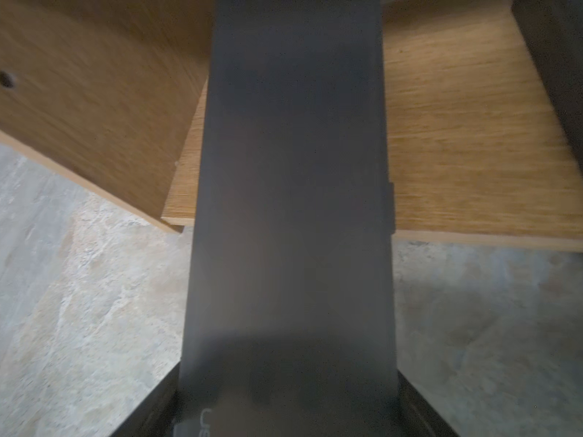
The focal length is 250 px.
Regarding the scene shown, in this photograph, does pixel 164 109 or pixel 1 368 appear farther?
pixel 1 368

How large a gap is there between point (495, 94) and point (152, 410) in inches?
7.48

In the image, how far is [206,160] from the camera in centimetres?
9.7

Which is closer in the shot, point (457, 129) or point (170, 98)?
point (457, 129)

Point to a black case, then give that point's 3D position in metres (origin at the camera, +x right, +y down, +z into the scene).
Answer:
[291, 189], at (0.000, -0.009, 0.089)

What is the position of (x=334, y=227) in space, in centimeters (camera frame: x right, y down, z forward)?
(1.4, 0.3, 8.4)

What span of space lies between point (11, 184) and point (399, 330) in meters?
0.440

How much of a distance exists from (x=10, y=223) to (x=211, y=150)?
32.5 centimetres

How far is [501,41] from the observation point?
0.455ft

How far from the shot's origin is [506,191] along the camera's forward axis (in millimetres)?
110

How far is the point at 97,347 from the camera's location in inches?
6.70

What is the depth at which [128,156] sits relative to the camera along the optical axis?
0.144 meters

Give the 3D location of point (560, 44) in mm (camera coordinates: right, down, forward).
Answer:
(112, -68, 109)

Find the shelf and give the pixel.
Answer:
(473,151)

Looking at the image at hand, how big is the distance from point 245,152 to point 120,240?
0.170 metres

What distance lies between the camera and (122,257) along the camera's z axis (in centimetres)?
19.4

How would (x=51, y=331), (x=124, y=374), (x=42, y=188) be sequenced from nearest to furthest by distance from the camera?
1. (x=124, y=374)
2. (x=51, y=331)
3. (x=42, y=188)

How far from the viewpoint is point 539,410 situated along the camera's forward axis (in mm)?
98

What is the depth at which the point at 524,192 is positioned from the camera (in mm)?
108
